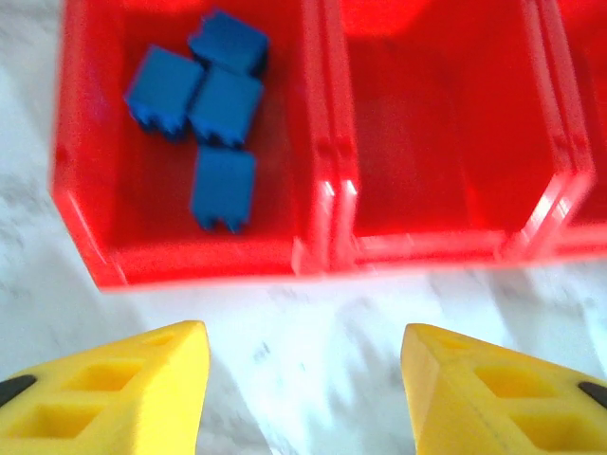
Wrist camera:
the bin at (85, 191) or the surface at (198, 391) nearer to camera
The surface at (198, 391).
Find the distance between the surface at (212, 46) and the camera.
221 millimetres.
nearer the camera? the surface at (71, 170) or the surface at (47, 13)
The surface at (71, 170).
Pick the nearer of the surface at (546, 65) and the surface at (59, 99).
The surface at (59, 99).
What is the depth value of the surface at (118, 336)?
217 millimetres.
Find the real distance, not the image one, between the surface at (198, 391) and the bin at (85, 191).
115 millimetres.
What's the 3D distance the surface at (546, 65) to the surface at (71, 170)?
237 millimetres.
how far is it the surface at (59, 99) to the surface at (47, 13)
142 millimetres.
